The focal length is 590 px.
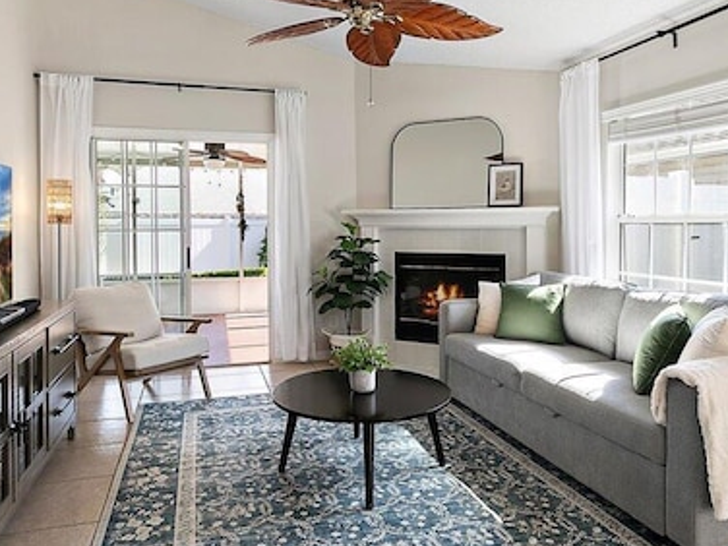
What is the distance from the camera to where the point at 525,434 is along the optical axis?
129 inches

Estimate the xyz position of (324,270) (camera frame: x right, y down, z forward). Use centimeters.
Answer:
(-35, -4, 529)

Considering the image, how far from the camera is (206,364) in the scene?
5.43m

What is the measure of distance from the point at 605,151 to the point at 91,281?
4.23 metres

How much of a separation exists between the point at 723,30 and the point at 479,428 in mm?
2793

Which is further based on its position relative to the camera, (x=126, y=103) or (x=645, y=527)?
(x=126, y=103)

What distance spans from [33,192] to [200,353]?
1.98m

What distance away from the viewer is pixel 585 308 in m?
3.75

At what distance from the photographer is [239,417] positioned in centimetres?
397

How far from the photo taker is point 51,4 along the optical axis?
4.70 metres

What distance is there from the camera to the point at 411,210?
5.13 m

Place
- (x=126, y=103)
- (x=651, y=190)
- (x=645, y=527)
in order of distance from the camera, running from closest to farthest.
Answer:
(x=645, y=527)
(x=651, y=190)
(x=126, y=103)

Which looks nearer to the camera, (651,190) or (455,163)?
(651,190)

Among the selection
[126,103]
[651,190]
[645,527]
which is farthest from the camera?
[126,103]

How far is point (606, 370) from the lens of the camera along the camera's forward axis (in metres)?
3.17

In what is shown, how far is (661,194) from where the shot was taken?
13.4 ft

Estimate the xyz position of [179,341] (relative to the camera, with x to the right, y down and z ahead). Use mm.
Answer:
(-1271, 462, 4145)

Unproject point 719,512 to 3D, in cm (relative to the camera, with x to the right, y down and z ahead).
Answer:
(125, 84, 214)

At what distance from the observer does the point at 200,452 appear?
340cm

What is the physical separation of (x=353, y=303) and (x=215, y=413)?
1605 millimetres

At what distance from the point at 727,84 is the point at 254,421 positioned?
3.52m

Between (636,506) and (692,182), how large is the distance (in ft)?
7.45

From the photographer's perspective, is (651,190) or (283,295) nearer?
(651,190)
